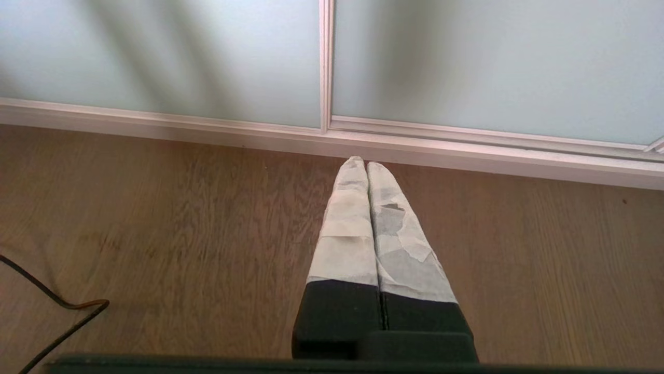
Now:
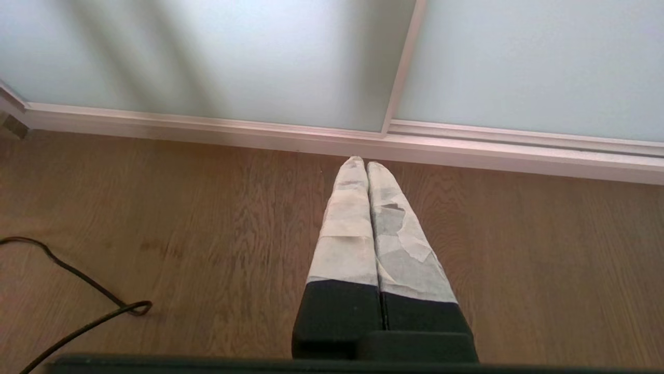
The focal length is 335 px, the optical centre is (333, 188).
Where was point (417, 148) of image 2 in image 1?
[360, 145]
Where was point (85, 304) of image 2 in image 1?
[16, 297]
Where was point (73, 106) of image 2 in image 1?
[17, 99]
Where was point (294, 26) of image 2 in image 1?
[210, 20]
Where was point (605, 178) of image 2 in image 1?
[554, 178]
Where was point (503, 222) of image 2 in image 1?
[446, 220]
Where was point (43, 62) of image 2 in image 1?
out of view
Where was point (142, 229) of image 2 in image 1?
[82, 222]
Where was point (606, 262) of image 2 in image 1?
[547, 261]
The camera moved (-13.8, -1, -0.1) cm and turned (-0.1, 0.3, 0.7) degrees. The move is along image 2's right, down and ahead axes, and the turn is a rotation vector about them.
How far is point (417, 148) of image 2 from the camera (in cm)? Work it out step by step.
Same point in image 1: (360, 145)
Lens distortion: small
With the camera's turn undone = (360, 145) rotated by (0.1, -0.3, -0.7) degrees = (358, 144)
Shift in x = 358 - 417 = -59 px
Pixels from centre = 358 - 333 = 25 px
Depth = (focal length × move right - pixels from centre × move ahead) / shift = (335 × (-13.8) - 25 × (-0.1)) / (-59) = (-4623 - (-2.5)) / (-59) = -4620.5 / (-59) = 78.3 cm
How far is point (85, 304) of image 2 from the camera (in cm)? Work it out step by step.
Same point in image 1: (16, 297)
Lens distortion: small
With the camera's turn undone = (16, 297) rotated by (0.1, -0.3, -0.7) degrees = (14, 301)
Shift in x = 14 - 85 = -71 px
Pixels from centre = 14 - 333 = -319 px
Depth = (focal length × move right - pixels from centre × move ahead) / shift = (335 × (-13.8) - (-319) × (-0.1)) / (-71) = (-4623 - 31.9) / (-71) = -4654.9 / (-71) = 65.6 cm
